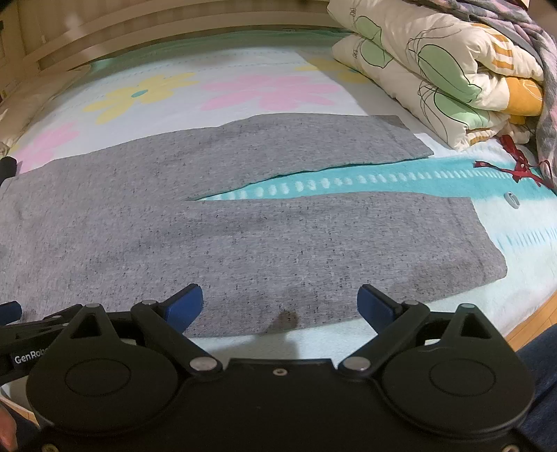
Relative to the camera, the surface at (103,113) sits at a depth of 41.9 centimetres.
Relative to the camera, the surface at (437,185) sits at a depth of 33.1 centimetres.
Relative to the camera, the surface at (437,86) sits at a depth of 38.5 centimetres.
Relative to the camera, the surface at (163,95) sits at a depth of 44.5 centimetres.
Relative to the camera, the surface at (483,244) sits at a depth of 27.7 centimetres.
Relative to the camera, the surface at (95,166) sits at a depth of 31.4 centimetres.
